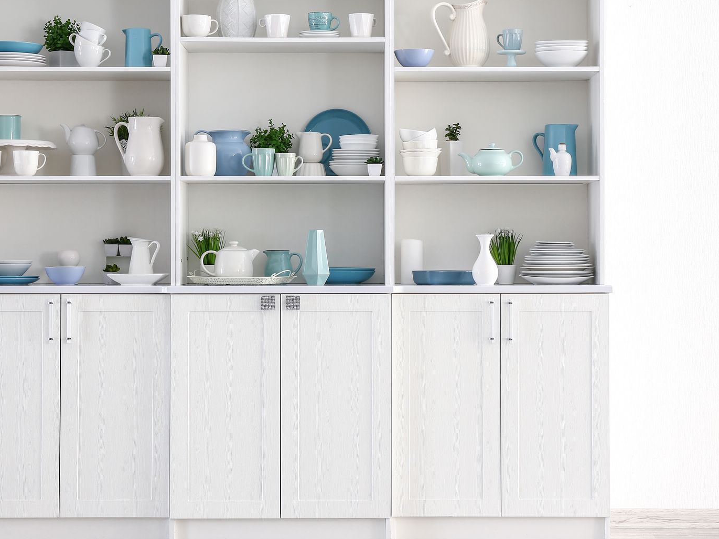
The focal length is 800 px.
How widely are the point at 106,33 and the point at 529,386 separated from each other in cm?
232

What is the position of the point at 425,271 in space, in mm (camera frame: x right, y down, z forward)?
(264, 7, 3232)

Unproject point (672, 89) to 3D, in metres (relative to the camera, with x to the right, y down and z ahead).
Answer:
(1.36, -0.78, 3.48)

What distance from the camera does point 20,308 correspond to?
3108mm

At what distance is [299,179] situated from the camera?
3.17 meters

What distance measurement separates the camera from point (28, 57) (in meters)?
3.23

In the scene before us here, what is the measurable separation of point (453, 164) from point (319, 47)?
0.75m

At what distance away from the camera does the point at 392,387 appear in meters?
3.10

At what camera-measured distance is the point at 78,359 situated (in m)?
3.11

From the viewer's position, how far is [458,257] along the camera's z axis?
3.52m

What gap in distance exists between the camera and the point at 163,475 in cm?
313

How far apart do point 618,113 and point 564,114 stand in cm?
23

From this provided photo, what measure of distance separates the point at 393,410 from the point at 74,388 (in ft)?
4.06

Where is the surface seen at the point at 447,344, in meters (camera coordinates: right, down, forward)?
(0.34, 0.29, 3.13)

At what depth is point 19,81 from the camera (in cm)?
345

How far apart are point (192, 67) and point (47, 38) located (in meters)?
0.60

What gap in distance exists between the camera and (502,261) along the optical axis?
3350 mm

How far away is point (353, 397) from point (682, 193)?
5.57ft
